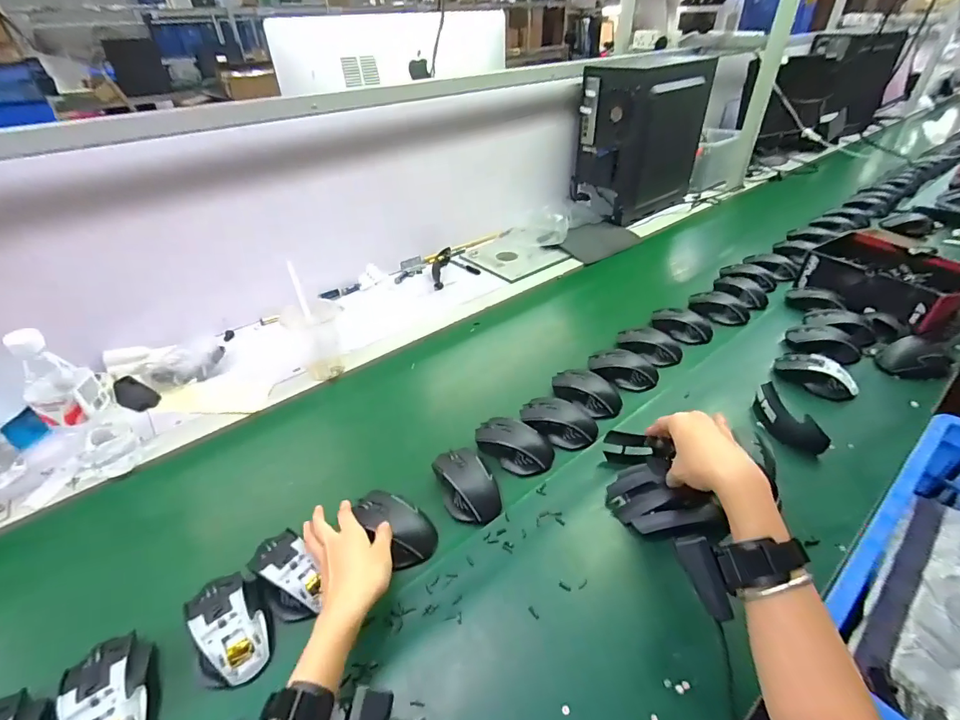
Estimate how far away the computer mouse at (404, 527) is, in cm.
55.2
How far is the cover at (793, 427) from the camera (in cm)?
66.1
